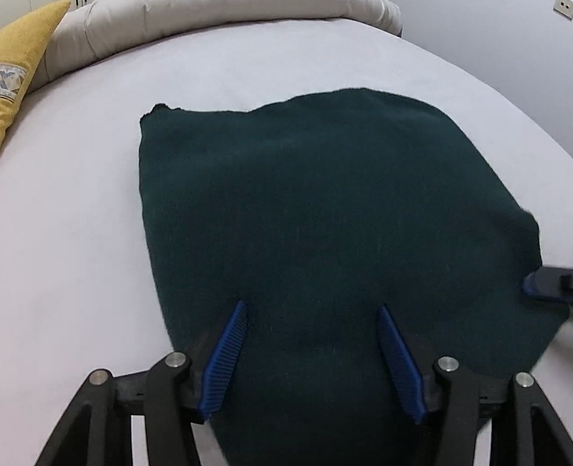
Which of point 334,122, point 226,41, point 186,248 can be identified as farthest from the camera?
point 226,41

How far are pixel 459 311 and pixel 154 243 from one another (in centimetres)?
15.6

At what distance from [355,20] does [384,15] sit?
0.280ft

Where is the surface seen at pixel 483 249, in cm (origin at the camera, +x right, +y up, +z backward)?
(11.0, -0.9, -12.9)

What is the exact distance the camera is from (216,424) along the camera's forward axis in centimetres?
8.9

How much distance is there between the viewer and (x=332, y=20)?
47.7 centimetres

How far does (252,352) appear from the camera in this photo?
0.339 ft

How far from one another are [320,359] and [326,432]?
1.20 inches

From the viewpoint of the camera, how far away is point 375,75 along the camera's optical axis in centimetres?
29.6

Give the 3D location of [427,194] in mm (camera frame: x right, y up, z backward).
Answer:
(82, 23, -148)

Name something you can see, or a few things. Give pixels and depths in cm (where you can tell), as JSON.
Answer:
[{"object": "white bed", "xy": [58, 262]}, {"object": "rolled beige duvet", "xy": [218, 6], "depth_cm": 39.7}, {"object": "white wall", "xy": [539, 56]}, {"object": "dark green knitted garment", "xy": [324, 212], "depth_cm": 13.9}]

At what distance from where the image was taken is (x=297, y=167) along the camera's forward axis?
0.16 metres

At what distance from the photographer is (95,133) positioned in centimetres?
23.0

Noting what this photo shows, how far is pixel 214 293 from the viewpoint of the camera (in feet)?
0.39

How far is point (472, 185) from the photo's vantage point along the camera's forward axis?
15.5 cm

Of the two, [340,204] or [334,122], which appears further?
[334,122]

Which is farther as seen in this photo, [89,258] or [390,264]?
[89,258]

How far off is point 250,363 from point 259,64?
0.33 metres
